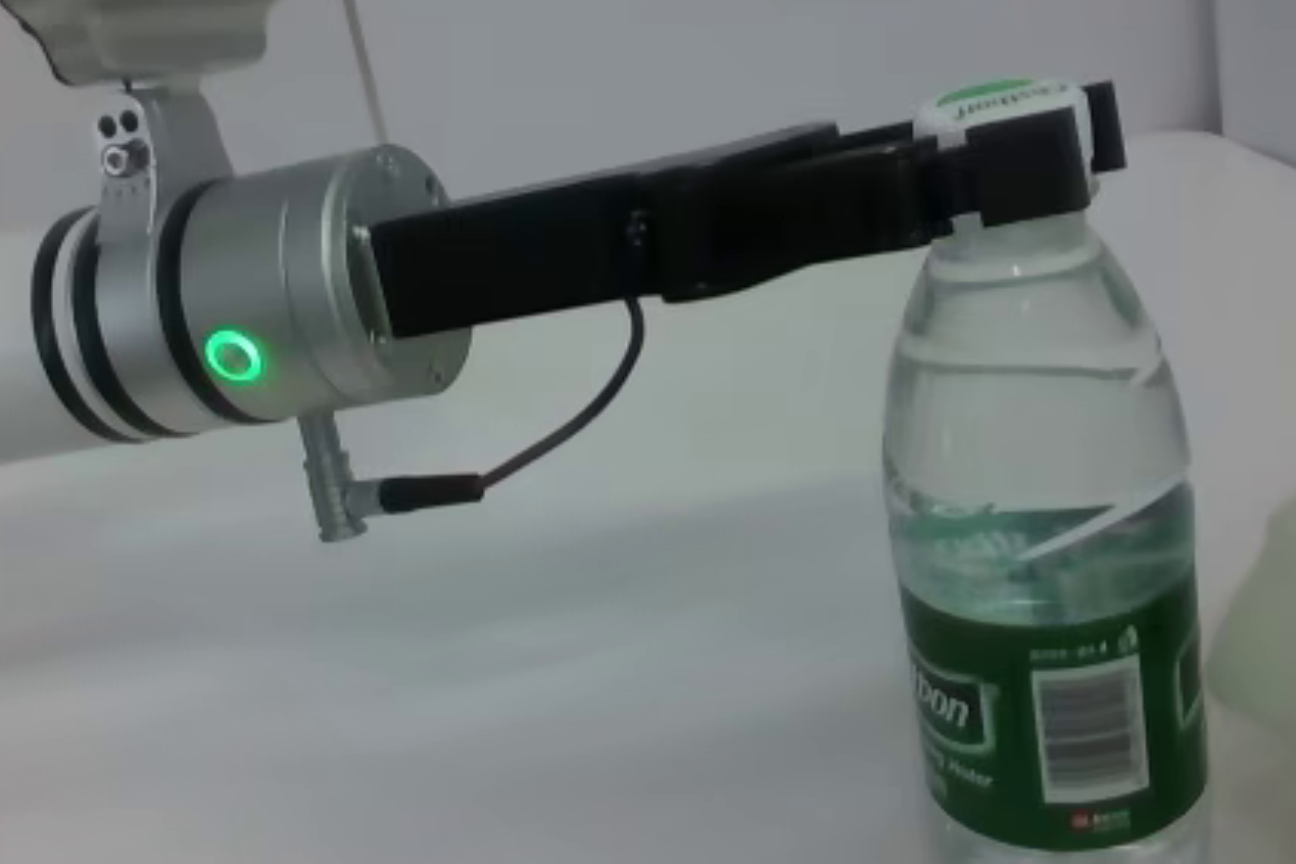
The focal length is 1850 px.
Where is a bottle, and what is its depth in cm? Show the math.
Location: (1037, 451)
Opposite edges: (903, 591), (1193, 568)
Apparent size = √((1193 - 903)² + (591 - 568)²) = 291 px
Real size ≈ 5.6 cm
Depth = focal length · real size / apparent size = 1850 · 5.6 / 291 = 35.6 cm
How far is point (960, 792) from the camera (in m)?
0.38
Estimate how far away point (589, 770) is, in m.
0.47
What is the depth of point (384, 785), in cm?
48.3
